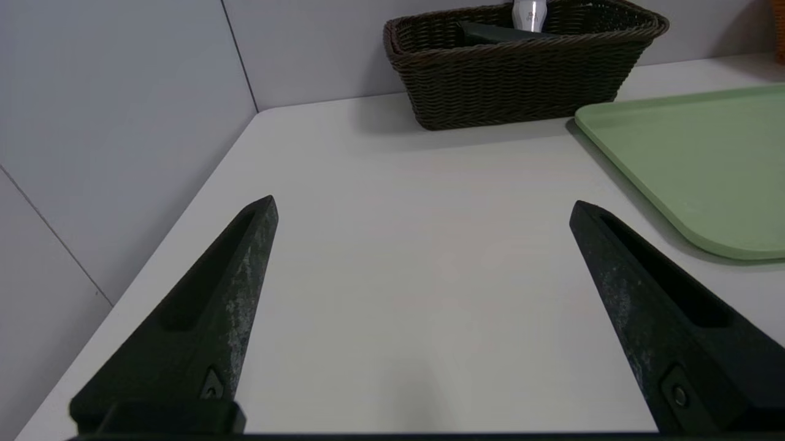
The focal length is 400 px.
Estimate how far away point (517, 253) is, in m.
0.295
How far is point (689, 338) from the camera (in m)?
0.073
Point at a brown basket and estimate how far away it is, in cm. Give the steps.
Location: (486, 84)
Edge pixels: (399, 75), (645, 48)
Apparent span = √((645 − 399)² + (75 − 48)²) = 247 px
Real span ≈ 25.7 cm
Depth = focal length × real span / apparent span = 400 × 25.7 / 247 = 41.6 cm
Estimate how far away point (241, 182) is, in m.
0.442
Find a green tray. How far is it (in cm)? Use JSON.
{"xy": [693, 144], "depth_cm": 38.6}
